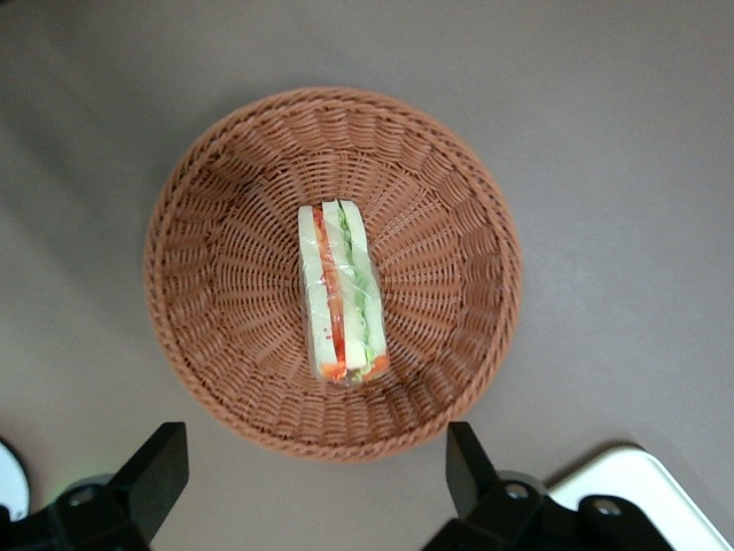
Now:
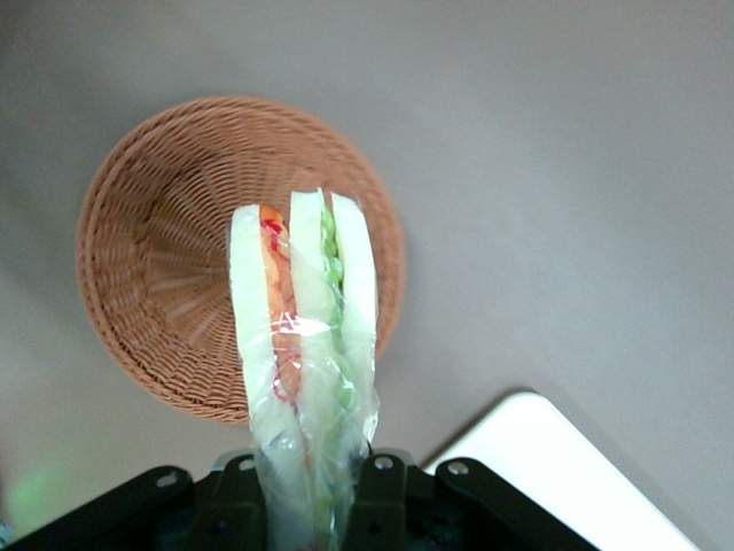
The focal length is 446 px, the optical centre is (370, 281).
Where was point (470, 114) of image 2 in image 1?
[606, 126]
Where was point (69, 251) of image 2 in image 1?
[130, 248]
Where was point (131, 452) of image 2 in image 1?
hidden
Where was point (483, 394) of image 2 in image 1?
[580, 443]
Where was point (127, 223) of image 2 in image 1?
[202, 223]
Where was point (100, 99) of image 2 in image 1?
[180, 80]
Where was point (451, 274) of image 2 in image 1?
[560, 308]
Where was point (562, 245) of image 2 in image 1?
[694, 284]
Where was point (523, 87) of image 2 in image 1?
[673, 98]
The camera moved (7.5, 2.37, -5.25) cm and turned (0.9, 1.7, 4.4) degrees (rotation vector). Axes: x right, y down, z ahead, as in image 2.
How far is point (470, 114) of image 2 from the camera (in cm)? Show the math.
In image 1: (606, 126)
Lens distortion: small
Corrected for the turn = (606, 126) rotated by (-0.9, -1.7, -4.4) degrees = (576, 119)
Shift in x = 576 − 470 = 106 px
Pixels from centre = 576 − 370 = 206 px
Depth = (focal length × move right − pixels from centre × move ahead) / shift = (446 × 7.5 − 206 × (-5.25)) / 106 = (3345 − (-1081.5)) / 106 = 4426.5 / 106 = 41.8 cm
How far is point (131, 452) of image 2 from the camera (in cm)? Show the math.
In image 1: hidden, so can't triangulate
Estimated depth ≈ 49.0 cm
